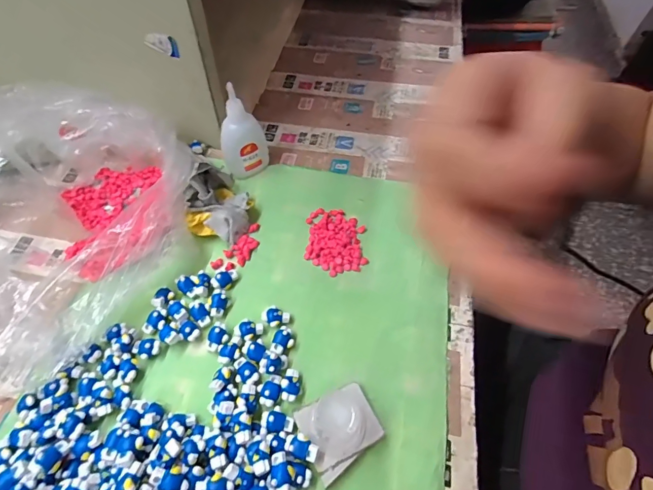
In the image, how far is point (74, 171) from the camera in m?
0.395

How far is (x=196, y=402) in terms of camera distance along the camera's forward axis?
28.5 cm

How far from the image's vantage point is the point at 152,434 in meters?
0.256

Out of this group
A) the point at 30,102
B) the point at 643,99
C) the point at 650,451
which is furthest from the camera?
the point at 30,102

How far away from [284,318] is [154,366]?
0.104 m

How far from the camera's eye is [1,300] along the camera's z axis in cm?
27.3

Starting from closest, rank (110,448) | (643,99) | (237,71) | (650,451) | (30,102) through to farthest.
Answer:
(650,451) → (110,448) → (643,99) → (30,102) → (237,71)

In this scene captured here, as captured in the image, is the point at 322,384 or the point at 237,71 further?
the point at 237,71

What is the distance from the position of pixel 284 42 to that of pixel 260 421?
1.529 feet

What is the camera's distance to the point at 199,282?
1.058ft

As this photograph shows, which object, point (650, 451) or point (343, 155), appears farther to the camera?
point (343, 155)

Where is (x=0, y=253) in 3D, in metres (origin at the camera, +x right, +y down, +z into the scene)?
(-0.256, 0.006, 0.297)

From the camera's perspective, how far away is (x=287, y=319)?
312 mm

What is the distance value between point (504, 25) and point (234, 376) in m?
0.866

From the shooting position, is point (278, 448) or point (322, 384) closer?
point (278, 448)

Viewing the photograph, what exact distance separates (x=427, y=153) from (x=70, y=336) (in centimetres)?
28.5

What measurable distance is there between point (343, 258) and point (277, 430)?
14.2cm

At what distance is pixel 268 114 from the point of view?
0.450m

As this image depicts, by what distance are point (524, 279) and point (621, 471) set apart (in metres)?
0.142

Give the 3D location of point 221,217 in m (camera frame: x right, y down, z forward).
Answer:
(-0.094, -0.025, 0.342)

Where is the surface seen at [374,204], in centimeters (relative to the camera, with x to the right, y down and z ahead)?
(4.5, -4.0, 38.1)

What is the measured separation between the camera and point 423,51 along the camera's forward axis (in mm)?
504

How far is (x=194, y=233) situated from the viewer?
0.350 meters
